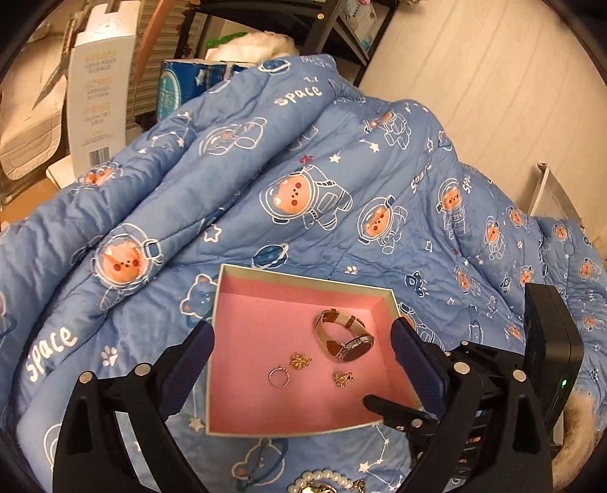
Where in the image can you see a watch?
(343, 338)

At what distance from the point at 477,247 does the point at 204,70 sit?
66.1 centimetres

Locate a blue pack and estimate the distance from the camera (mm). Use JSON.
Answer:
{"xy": [182, 85], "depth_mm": 282}

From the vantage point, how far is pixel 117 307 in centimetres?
16.7

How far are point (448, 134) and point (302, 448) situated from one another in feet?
4.50

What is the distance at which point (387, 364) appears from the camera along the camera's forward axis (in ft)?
0.79

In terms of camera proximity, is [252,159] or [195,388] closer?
[195,388]

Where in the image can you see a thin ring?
(279,377)

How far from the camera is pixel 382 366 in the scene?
244 millimetres

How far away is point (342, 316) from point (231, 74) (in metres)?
0.45

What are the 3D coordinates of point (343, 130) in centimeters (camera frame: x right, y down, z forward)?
(5.8, -18.0, 29.6)

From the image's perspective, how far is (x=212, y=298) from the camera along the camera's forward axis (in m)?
0.23

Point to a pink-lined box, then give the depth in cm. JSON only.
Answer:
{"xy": [272, 328], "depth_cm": 23.1}

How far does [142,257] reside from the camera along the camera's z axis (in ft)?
0.59

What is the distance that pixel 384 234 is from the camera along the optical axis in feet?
1.13

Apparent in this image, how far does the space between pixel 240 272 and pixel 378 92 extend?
1.26 metres

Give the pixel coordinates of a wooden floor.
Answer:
(474, 76)

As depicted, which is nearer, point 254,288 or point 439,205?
point 254,288

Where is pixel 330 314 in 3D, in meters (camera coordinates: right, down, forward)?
(0.030, 0.065, 0.252)

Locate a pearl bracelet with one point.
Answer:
(323,480)

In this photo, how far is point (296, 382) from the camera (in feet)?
0.66

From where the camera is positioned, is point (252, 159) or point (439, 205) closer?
point (252, 159)

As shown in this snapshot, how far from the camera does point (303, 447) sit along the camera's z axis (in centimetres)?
15.5
